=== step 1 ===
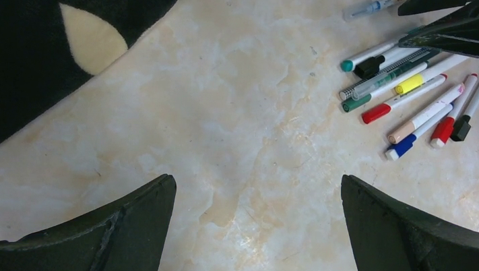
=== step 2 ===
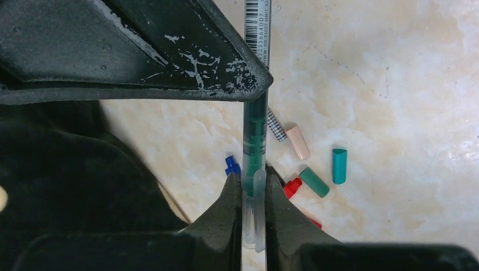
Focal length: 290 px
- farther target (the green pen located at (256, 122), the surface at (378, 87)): The surface at (378, 87).
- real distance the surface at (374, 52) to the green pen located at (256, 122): 14.3 cm.
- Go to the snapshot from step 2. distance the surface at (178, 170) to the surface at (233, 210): 28.5 cm.
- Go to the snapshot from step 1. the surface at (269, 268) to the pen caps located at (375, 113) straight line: 19.4 cm.
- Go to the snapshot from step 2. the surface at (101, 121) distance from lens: 40.7 cm.
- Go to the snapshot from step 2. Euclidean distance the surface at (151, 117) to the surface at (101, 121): 9.4 cm.
